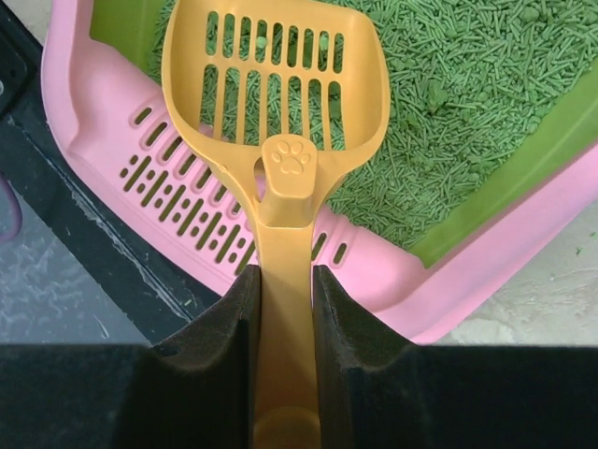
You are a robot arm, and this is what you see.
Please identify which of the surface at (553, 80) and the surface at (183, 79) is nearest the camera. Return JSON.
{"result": "surface at (183, 79)"}
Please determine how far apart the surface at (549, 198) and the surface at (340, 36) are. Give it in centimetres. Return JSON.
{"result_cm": 13.1}
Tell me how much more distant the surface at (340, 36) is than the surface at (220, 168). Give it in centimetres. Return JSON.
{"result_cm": 6.2}
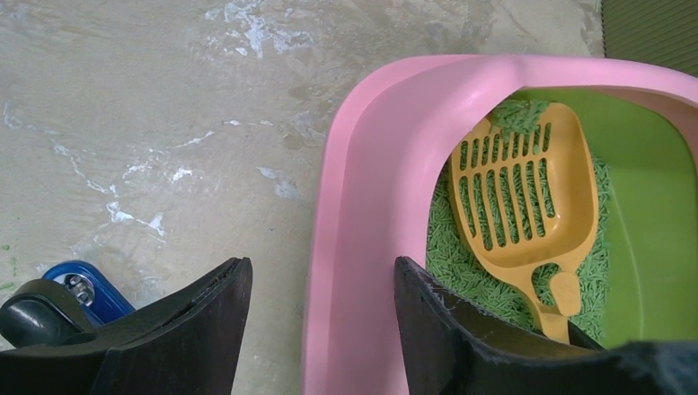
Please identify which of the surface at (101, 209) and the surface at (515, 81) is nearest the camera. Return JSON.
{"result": "surface at (515, 81)"}
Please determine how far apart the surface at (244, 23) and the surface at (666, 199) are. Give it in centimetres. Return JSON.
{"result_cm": 34.0}
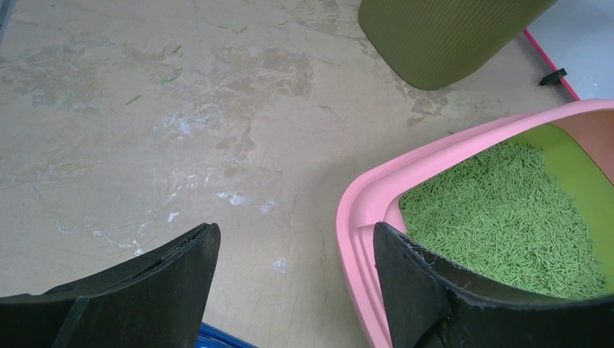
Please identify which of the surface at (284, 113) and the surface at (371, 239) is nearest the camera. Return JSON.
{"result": "surface at (371, 239)"}
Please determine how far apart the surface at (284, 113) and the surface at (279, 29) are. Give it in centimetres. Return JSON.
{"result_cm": 14.7}
